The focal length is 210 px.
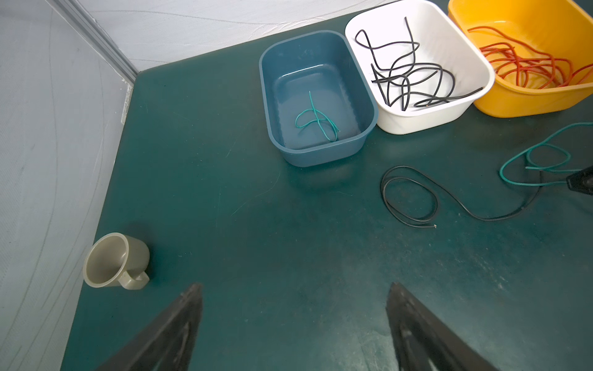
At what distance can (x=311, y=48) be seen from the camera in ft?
1.35

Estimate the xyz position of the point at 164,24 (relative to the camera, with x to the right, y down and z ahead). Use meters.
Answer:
(-0.304, -0.343, 0.493)

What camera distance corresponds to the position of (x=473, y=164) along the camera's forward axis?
1.012ft

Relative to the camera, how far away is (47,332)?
30.7cm

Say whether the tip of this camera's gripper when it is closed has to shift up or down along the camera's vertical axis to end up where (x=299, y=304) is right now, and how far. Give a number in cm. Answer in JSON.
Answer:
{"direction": "down", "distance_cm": 10.3}

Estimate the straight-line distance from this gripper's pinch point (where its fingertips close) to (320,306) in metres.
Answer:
0.20

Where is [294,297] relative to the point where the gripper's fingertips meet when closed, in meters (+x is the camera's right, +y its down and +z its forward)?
(0.004, 0.097, 0.182)

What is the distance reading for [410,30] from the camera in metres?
0.41

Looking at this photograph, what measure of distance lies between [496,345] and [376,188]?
8.01 inches

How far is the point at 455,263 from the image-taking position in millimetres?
262

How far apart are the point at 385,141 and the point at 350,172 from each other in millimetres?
81

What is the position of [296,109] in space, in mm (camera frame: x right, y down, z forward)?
(7, -126, 404)

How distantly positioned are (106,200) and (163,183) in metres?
0.12

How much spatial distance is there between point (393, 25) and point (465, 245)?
39.7 cm

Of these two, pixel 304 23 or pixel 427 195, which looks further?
pixel 304 23

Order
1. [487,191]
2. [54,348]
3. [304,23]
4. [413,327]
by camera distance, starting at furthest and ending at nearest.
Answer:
[304,23]
[54,348]
[487,191]
[413,327]

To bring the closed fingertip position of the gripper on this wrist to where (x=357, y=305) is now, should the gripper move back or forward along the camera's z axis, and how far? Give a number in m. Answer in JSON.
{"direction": "forward", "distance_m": 0.167}

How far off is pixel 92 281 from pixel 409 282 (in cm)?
41.5

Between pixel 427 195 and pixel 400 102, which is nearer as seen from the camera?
pixel 427 195

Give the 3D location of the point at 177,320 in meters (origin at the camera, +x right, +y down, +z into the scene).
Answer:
(-0.041, 0.047, 0.073)

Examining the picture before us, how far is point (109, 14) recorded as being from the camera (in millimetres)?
461

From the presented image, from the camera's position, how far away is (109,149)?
469mm

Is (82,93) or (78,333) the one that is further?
(82,93)

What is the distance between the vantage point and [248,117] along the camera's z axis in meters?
0.42

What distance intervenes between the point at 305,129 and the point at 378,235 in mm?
206

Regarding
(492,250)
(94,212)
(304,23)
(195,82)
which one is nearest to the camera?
(492,250)

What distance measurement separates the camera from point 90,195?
1.336ft
